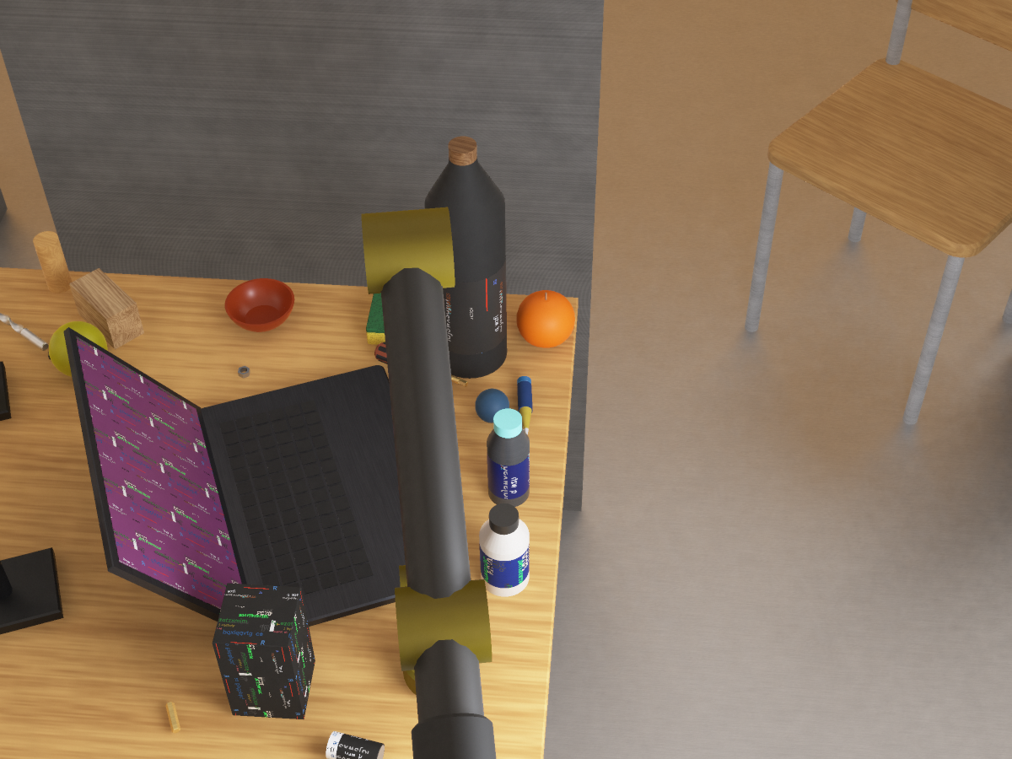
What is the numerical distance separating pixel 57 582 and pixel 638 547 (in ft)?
4.303

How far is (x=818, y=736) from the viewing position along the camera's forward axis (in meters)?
2.347

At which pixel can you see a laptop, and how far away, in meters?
(244,486), 1.593 meters

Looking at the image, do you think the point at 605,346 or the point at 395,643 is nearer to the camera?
the point at 395,643

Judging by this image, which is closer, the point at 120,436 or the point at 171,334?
the point at 120,436

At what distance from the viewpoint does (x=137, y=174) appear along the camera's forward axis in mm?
2178

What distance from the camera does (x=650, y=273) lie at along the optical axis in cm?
311.6

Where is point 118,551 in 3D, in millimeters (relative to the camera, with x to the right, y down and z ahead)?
(-358, 159, 1338)

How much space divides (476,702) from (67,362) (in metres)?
0.896

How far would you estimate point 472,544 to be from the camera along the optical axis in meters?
1.552

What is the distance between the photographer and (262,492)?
158.7 cm

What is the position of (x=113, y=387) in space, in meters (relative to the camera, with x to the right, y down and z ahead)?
(-0.415, 0.008, 1.529)

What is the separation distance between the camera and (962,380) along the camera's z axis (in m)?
2.889

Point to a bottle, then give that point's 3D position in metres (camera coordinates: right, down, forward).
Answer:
[504, 551], at (-0.001, 0.173, 1.451)

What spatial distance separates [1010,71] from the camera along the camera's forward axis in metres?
3.618

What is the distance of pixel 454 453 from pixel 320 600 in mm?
525

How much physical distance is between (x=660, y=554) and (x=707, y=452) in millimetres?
263

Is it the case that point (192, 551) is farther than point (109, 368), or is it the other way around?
point (109, 368)

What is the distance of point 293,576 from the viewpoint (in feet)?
4.951
